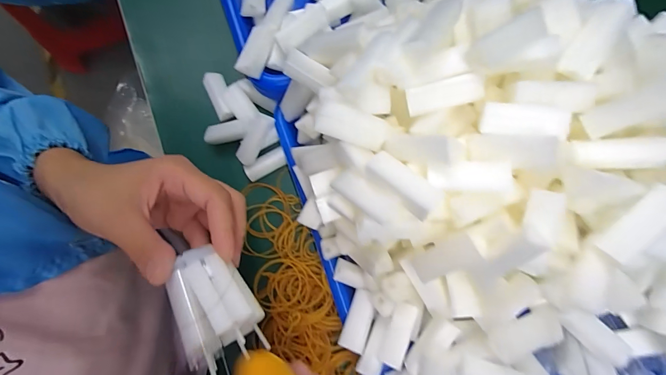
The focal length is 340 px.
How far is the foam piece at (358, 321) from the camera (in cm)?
27.2
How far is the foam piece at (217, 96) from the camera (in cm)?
32.8
